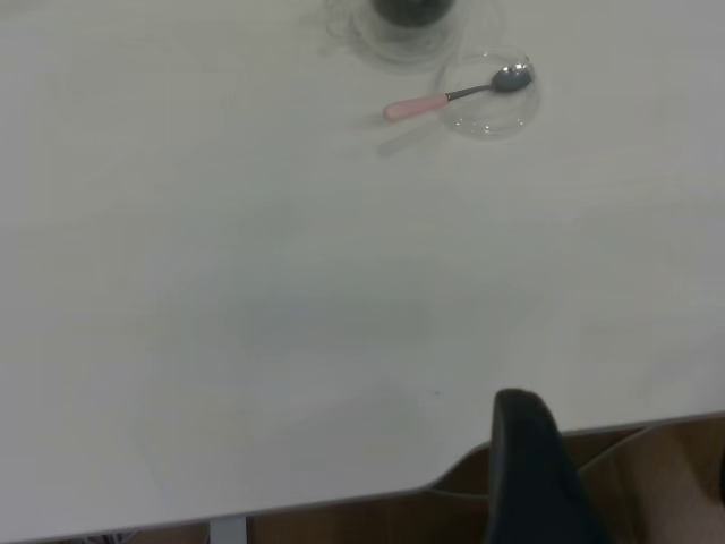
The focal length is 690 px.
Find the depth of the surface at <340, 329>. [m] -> 0.498 m.
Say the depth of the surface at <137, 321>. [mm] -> 503 mm.
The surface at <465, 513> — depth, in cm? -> 139.4 cm.
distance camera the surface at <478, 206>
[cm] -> 53.8 cm.
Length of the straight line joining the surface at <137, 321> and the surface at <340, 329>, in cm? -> 14.6 cm.
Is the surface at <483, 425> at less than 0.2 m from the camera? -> Nope.
